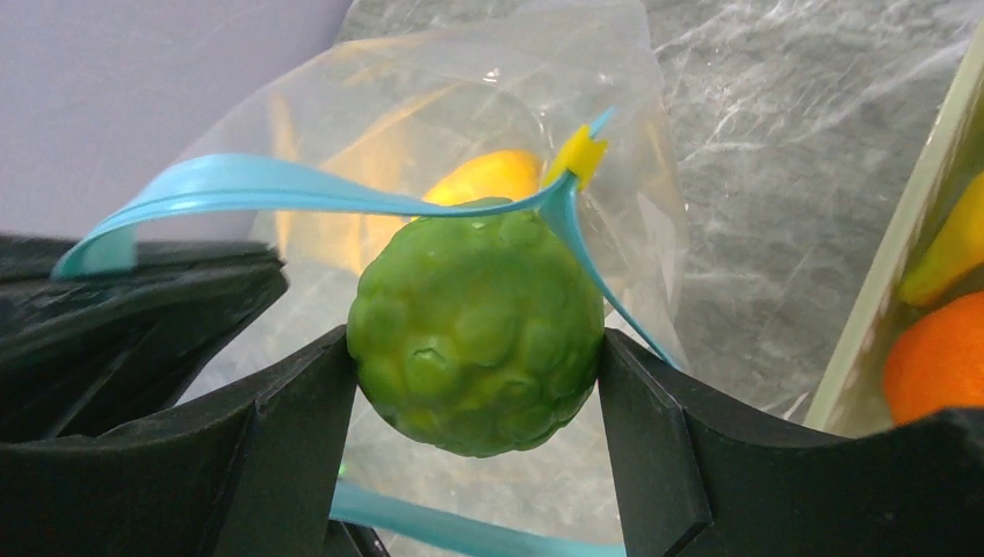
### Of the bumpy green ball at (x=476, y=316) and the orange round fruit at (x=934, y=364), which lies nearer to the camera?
The bumpy green ball

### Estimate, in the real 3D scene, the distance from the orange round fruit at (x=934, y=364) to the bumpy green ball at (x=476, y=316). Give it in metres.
0.158 metres

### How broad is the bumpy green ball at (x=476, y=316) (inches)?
2.5 inches

